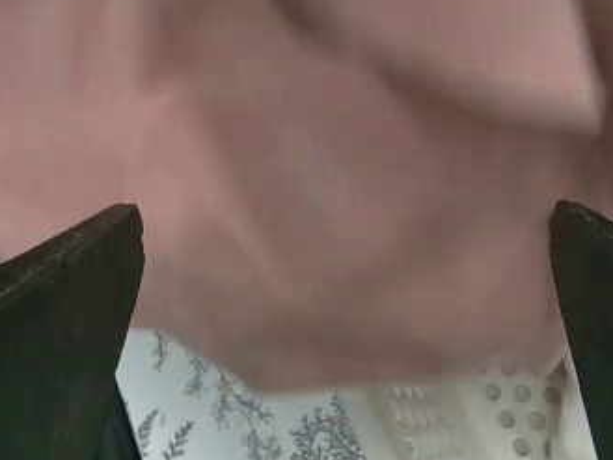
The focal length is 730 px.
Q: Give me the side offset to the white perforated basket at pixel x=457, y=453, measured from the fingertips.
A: Right by 43 millimeters.
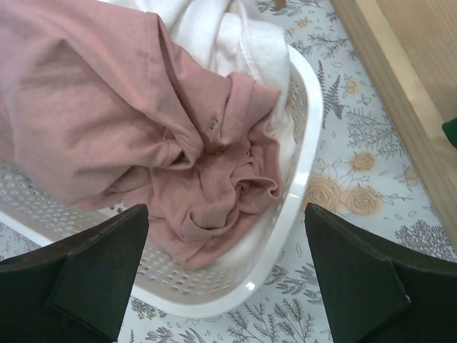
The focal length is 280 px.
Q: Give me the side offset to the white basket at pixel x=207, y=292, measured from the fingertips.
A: Left by 16 millimeters.
